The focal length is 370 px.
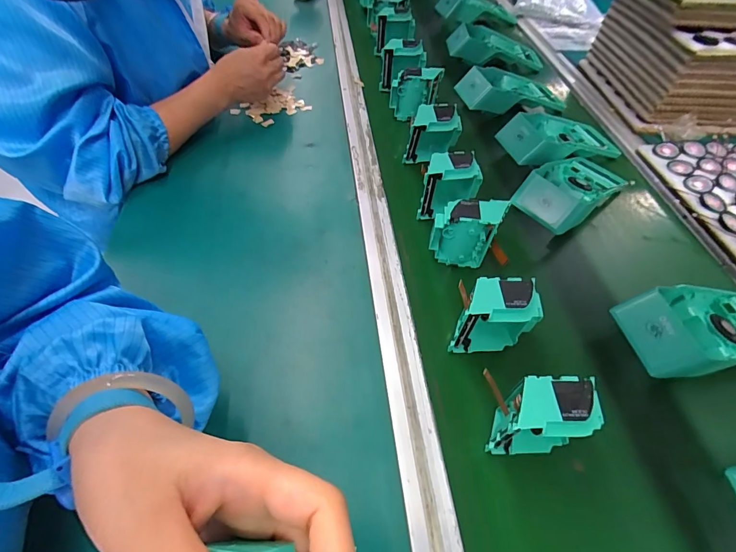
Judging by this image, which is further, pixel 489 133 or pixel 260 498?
pixel 489 133

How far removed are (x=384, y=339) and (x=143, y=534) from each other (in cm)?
26.3

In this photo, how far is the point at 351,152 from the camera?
0.553 metres

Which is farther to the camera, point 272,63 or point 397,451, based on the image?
point 272,63

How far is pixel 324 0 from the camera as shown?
88.0 centimetres

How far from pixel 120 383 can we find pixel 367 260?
10.95 inches

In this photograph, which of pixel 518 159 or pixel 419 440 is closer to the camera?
pixel 419 440

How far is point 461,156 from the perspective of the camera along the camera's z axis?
1.477ft

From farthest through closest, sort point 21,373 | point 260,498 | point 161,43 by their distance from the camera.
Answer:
point 161,43
point 21,373
point 260,498

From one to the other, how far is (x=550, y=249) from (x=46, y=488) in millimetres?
504

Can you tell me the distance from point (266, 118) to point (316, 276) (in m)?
0.321

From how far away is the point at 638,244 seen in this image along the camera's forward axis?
0.487 meters

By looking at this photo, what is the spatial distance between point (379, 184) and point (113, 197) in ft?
1.121

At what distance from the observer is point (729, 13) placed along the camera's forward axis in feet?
1.795

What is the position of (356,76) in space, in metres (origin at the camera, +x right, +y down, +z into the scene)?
(-0.021, -0.369, 0.691)

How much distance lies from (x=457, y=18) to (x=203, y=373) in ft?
3.068

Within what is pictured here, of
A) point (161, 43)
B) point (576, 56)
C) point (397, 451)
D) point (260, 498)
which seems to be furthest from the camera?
point (576, 56)

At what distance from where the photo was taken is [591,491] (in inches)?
12.13

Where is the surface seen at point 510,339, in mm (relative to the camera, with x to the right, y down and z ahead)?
(141, 63, 370)

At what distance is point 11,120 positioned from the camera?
0.395 m

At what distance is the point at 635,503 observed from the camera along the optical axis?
30.3 centimetres

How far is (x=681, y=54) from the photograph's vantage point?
557mm

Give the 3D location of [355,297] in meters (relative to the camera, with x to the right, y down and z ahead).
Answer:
(-0.013, 0.024, 0.402)
